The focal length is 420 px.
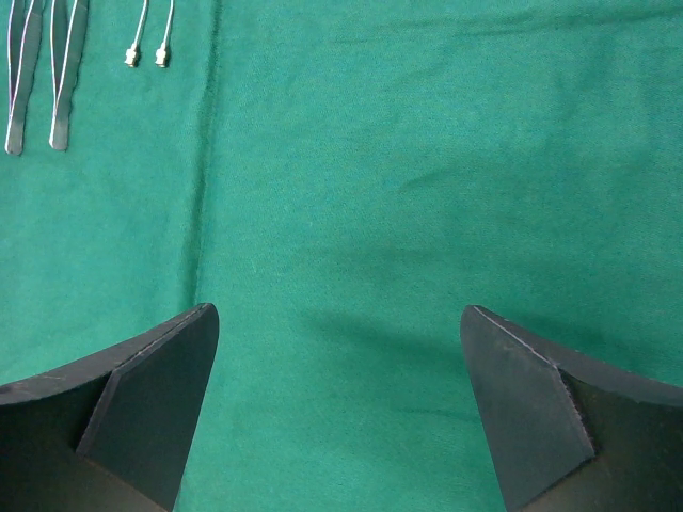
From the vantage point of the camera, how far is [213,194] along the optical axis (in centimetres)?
23.9

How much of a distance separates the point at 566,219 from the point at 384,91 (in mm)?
105

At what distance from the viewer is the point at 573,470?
7.5 cm

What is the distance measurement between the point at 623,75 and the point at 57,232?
0.328 meters

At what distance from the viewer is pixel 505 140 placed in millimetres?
193

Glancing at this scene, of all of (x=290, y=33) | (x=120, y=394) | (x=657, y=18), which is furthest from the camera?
(x=290, y=33)

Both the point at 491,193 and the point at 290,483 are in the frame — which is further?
the point at 290,483

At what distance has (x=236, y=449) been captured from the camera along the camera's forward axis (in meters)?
0.238

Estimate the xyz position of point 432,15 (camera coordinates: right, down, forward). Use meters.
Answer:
(0.045, -0.115, 0.201)

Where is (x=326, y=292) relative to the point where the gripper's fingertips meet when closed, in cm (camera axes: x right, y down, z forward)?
(-0.4, 0.1, 7.1)

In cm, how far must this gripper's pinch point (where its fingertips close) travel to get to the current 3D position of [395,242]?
7.1

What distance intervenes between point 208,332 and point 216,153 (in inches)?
5.17

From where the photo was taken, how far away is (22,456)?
6.1 centimetres

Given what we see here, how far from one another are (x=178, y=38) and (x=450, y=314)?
218mm

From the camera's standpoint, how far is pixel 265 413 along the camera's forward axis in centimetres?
23.2

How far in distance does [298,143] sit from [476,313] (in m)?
0.136

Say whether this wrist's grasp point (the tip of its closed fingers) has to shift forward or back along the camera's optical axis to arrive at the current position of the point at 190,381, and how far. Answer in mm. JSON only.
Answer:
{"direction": "back", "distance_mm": 26}

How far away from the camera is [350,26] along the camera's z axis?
213 millimetres

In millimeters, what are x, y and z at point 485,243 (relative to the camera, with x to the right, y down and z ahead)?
(68, -5, 196)

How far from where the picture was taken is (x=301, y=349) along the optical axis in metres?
0.225

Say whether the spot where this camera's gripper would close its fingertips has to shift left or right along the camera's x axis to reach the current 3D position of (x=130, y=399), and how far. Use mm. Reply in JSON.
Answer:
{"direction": "left", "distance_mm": 42}

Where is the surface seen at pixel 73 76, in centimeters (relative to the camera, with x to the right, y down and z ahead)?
(-17.0, -11.4, 26.6)

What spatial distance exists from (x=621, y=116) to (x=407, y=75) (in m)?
0.096

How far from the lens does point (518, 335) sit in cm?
10.7

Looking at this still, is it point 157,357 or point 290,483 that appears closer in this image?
point 157,357

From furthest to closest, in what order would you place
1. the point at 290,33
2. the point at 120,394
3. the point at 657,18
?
the point at 290,33 > the point at 657,18 > the point at 120,394

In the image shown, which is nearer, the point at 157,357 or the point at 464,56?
the point at 157,357
